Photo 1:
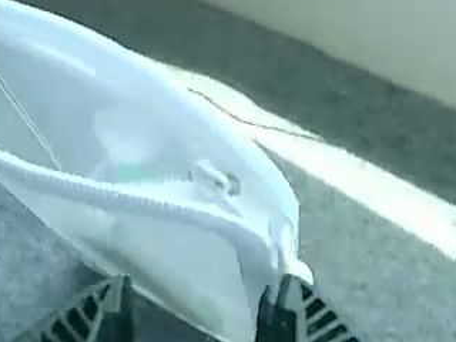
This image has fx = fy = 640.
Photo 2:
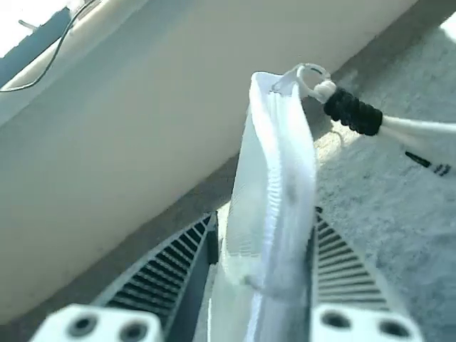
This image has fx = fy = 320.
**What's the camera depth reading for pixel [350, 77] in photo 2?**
47.5 centimetres, roughly.

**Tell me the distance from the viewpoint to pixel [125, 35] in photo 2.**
Pixel [125, 35] in photo 2 sits about 40.8 centimetres away.

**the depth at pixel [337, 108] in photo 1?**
Estimated at 50.9 centimetres.

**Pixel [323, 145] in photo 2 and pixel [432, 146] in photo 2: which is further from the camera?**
The more distant is pixel [323, 145] in photo 2.

